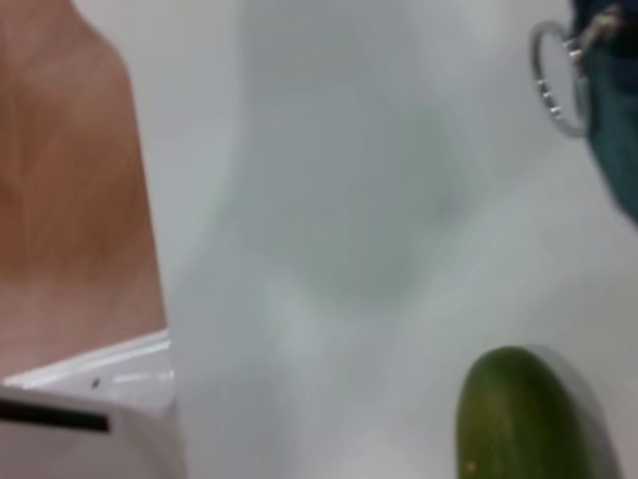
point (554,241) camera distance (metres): 0.293
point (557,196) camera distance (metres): 0.297
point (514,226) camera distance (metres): 0.299
